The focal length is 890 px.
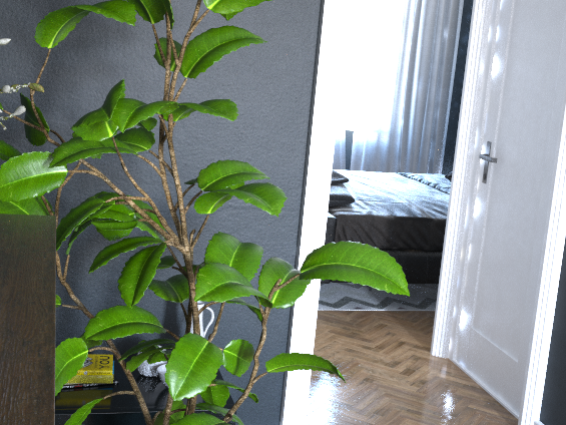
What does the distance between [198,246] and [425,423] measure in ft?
4.36

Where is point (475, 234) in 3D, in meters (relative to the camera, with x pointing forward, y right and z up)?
(4.46, 0.98, -0.11)

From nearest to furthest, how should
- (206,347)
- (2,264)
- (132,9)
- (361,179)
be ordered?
1. (2,264)
2. (132,9)
3. (206,347)
4. (361,179)

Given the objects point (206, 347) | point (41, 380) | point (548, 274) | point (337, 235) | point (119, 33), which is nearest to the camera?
point (41, 380)

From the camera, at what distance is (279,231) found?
3.36m

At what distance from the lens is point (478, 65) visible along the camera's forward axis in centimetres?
439

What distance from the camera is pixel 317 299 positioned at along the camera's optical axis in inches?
136

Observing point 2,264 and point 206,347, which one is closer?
point 2,264

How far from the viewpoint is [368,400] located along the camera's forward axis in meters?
4.04

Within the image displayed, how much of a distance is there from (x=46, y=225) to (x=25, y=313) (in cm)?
54

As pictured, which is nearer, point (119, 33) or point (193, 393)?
point (193, 393)

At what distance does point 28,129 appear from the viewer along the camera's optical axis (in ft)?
7.38

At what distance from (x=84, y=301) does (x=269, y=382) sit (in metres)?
0.78

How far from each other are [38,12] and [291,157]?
1.01 metres

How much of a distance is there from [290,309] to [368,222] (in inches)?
82.1

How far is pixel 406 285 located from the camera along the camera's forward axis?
2082mm

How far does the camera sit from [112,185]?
212 cm

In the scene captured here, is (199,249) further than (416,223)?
No

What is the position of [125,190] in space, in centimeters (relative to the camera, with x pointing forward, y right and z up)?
(320, -55, 8)

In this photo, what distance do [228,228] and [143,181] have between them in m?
0.36

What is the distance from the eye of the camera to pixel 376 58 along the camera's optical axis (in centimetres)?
801

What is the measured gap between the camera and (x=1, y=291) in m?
1.32

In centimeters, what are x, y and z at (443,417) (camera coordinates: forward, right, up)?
(392, 71, -90)
